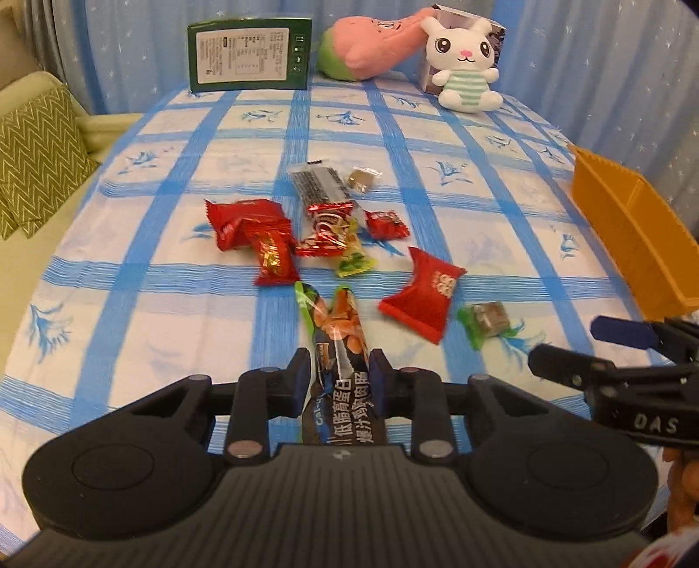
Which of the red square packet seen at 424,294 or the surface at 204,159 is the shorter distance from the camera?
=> red square packet seen at 424,294
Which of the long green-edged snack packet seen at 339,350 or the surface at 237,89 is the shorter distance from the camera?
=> long green-edged snack packet seen at 339,350
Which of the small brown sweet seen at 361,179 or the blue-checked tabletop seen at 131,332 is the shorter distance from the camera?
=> blue-checked tabletop
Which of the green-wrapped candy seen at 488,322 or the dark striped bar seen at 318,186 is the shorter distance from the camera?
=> green-wrapped candy
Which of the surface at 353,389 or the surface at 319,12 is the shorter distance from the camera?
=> surface at 353,389
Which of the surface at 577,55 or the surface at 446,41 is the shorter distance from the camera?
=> surface at 446,41
